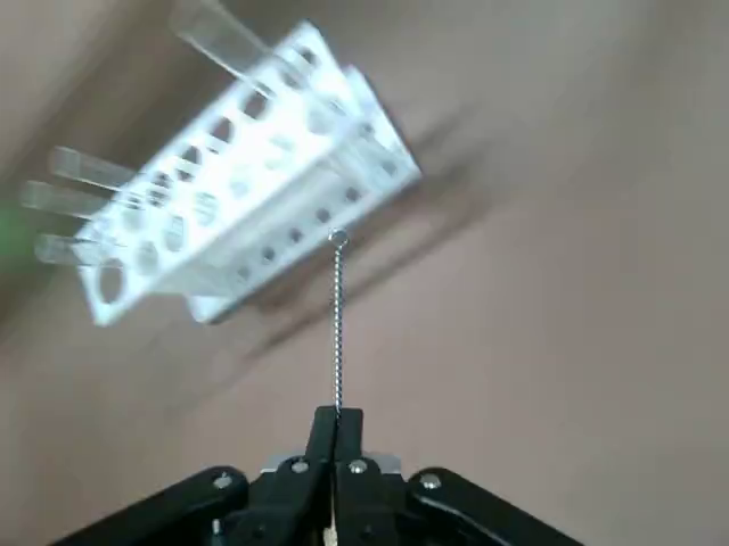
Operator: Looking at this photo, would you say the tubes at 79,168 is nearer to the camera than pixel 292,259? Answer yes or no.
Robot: Yes.
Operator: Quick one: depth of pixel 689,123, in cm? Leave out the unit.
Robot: 24.3
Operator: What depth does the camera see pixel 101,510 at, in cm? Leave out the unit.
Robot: 40.4
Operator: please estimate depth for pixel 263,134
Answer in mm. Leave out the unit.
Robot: 240
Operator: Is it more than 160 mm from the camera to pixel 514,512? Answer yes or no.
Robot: No.
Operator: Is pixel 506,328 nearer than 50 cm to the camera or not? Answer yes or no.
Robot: Yes.
